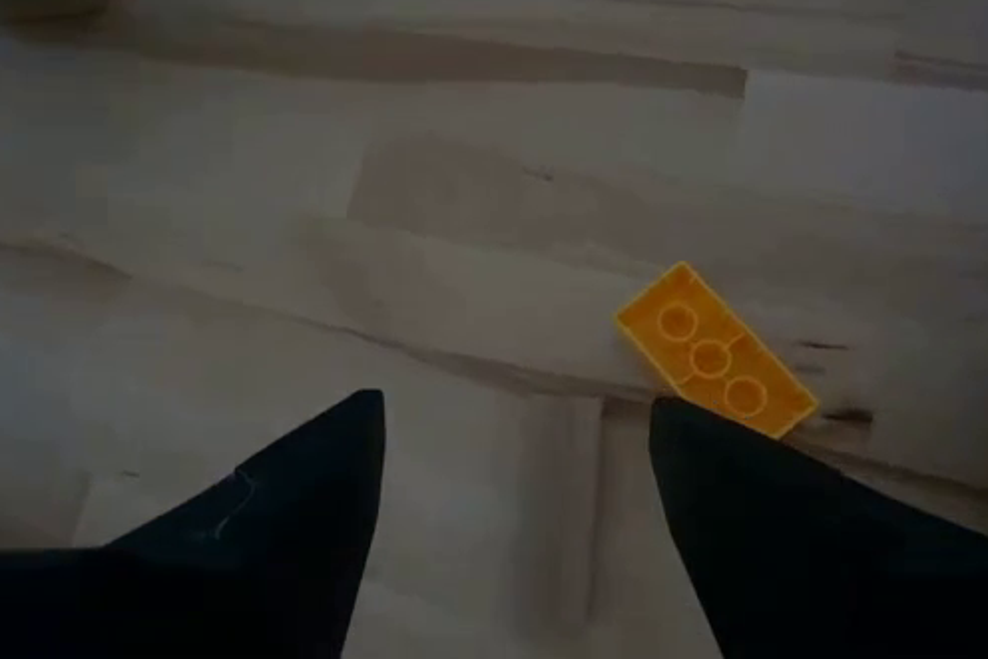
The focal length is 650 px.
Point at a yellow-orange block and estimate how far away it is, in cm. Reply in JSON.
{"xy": [712, 359], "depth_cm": 21.6}
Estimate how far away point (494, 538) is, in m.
0.242
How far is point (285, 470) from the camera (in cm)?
7.4
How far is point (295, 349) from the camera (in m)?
0.280
